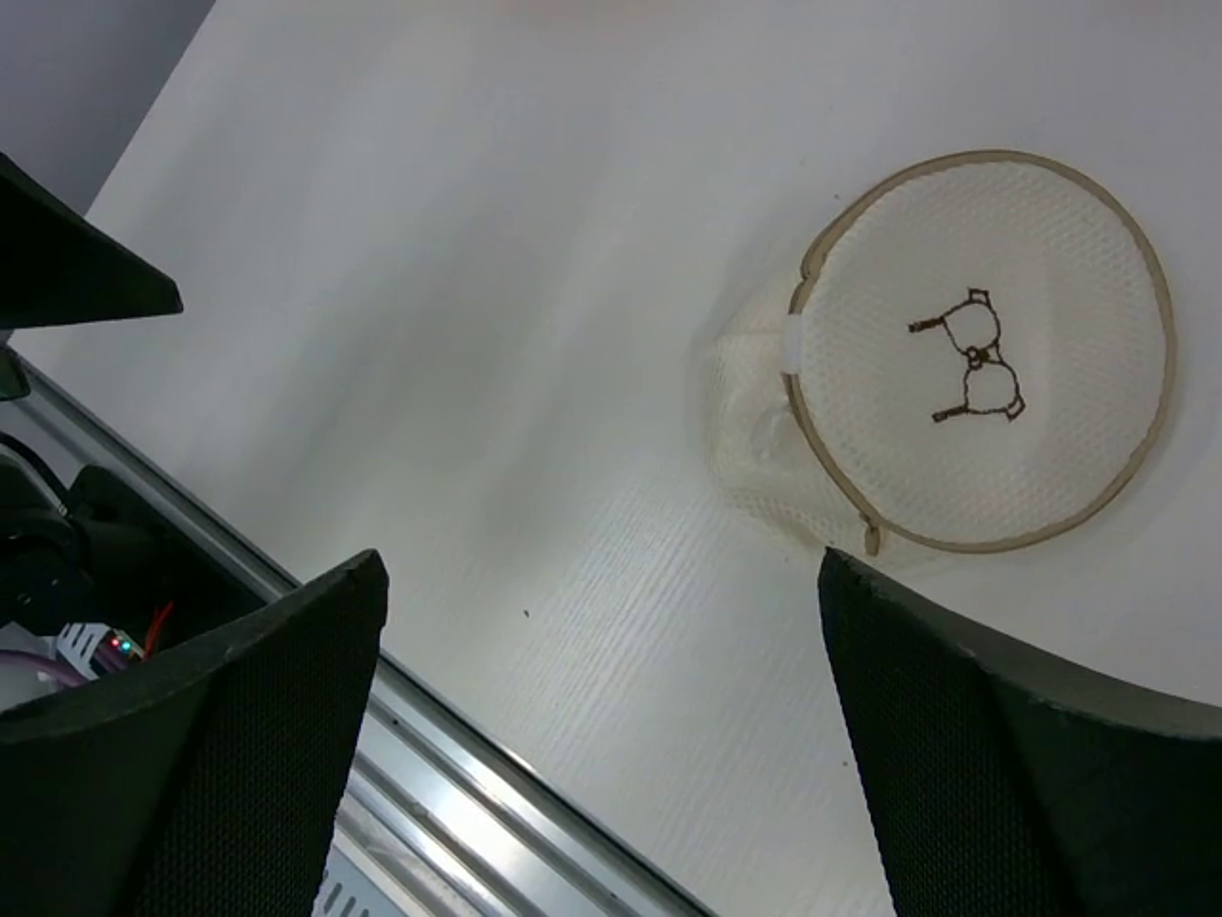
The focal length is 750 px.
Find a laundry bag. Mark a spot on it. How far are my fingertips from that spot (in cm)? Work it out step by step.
Where the fingertips would meet: at (597, 564), depth ≈ 14.9 cm
Laundry bag: at (1032, 268), depth ≈ 30.4 cm
Forward = object depth - fingertip depth = 30.4 - 14.9 = 15.5 cm
Right of the fingertips ≈ 17.6 cm
Down from the fingertips ≈ -10.0 cm
Straight-line distance = √(forward² + right² + down²) = √(15.5² + 17.6² + (-10.0)²) = 25.5 cm
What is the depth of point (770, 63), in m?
0.427
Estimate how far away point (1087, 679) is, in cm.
8.5
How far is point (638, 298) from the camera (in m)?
0.424
